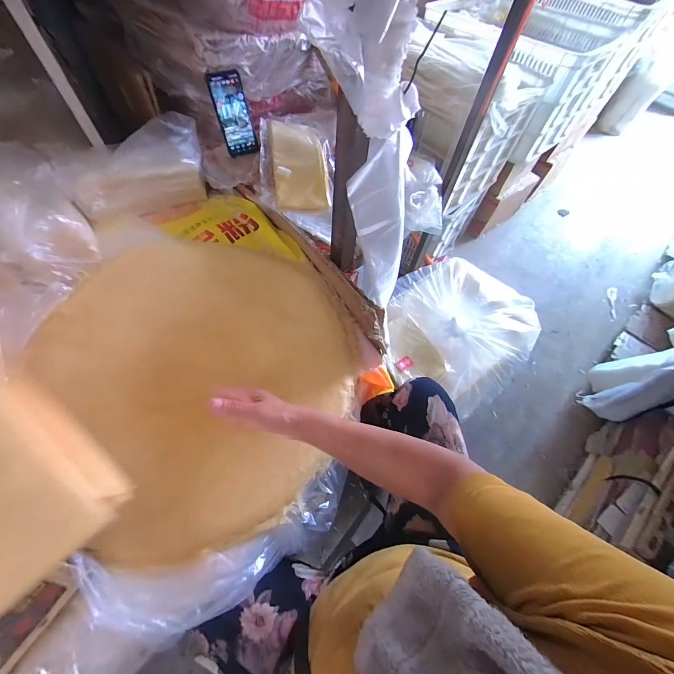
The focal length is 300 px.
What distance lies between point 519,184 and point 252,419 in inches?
66.61

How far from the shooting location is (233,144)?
74.1 centimetres

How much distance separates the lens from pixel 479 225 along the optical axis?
58.40 inches

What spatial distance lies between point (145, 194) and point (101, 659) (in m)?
0.80

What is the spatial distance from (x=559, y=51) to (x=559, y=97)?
120 millimetres

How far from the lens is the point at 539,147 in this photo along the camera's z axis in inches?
46.57

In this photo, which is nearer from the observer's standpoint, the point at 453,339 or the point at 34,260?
the point at 34,260

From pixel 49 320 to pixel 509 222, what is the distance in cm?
187.1

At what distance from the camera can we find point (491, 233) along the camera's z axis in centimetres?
161.4

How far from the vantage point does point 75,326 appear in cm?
54.8

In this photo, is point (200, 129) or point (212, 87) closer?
point (212, 87)

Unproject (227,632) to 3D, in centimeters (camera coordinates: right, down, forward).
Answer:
(-15.8, 42.6, 43.3)

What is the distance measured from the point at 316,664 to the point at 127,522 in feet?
0.97

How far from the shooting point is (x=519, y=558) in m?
0.23

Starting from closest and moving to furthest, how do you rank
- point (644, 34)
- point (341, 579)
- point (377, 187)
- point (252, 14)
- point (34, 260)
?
point (377, 187)
point (341, 579)
point (34, 260)
point (252, 14)
point (644, 34)

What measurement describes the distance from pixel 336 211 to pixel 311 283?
17.0cm

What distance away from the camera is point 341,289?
0.65 meters

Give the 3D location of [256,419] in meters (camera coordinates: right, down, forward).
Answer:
(-0.105, 0.108, 0.390)

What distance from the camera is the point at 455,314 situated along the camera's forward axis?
0.91m

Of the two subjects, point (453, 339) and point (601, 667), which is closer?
point (601, 667)

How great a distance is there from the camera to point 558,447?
0.99 meters

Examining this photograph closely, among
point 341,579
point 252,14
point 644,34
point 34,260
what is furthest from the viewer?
point 644,34

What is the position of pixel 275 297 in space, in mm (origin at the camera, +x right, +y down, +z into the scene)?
(-130, -83, 635)
